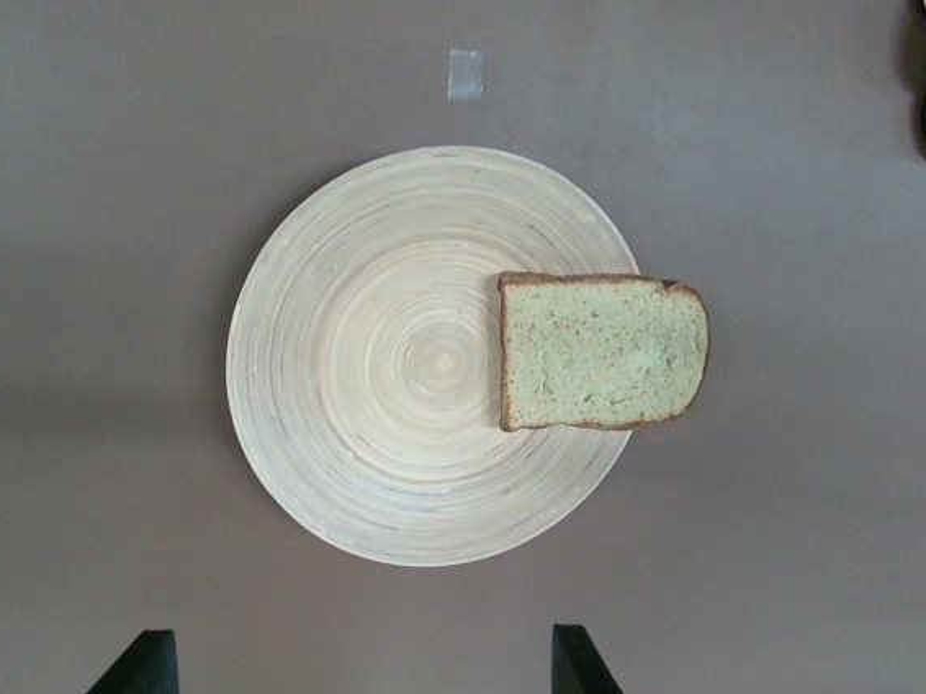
How wide is the bread, so I know how far to open the claw (cm)? Reply in plain English.
The span of the bread from edge to edge is 14.0 centimeters.
Camera distance of the plate (cm)? Reply in plain English.
The depth of the plate is 46.2 centimeters.
How far does the bread lie from the point of view of this shot (cm)? Reply in plain English.
Seen from the camera, the bread lies at a depth of 44.5 centimeters.
